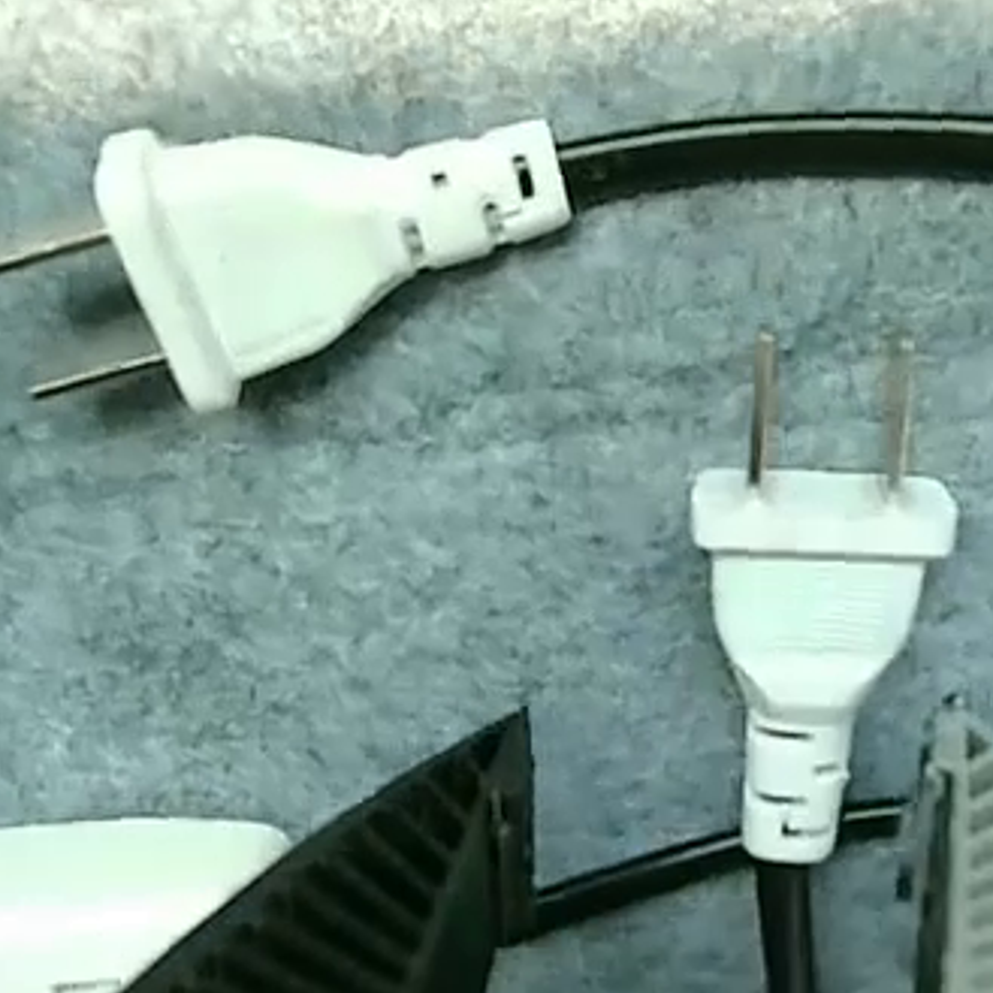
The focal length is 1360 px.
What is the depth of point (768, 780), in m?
0.13
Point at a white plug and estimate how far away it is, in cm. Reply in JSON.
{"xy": [258, 245], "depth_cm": 12.2}
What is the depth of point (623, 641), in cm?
14.2
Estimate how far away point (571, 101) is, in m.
0.12
